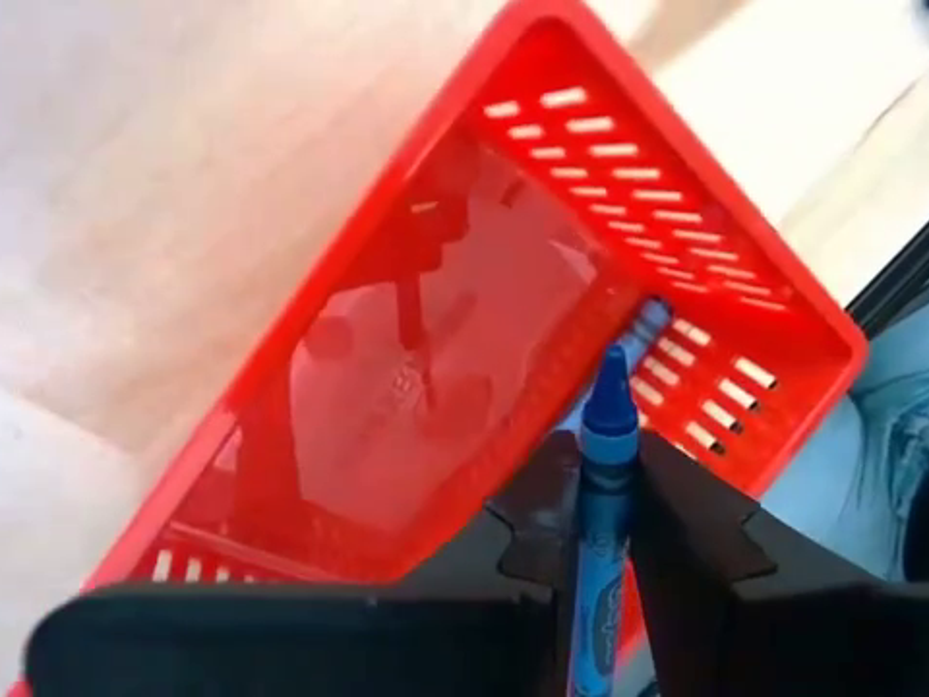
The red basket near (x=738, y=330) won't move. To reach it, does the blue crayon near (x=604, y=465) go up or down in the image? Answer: Up
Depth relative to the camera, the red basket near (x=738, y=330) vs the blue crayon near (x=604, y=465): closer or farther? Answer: Farther
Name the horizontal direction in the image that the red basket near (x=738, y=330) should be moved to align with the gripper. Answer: Left
